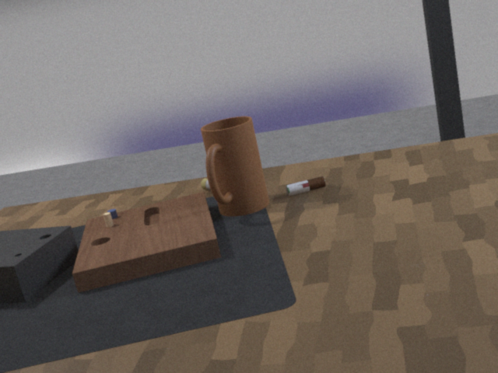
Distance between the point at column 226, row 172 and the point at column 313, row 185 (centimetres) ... 12.1 cm
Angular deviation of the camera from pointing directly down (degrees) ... 73°
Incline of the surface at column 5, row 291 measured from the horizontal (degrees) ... 90°
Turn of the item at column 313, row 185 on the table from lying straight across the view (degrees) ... 11°
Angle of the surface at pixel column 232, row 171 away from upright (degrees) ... 0°
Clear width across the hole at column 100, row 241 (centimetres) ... 2.4 cm
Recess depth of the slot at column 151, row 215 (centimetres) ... 1.0 cm
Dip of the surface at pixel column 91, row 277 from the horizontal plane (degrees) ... 90°
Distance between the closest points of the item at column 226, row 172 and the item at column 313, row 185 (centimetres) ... 2.6 cm
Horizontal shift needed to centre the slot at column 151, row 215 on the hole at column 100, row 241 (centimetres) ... 7.9 cm
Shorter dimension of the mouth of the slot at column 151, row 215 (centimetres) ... 1.9 cm
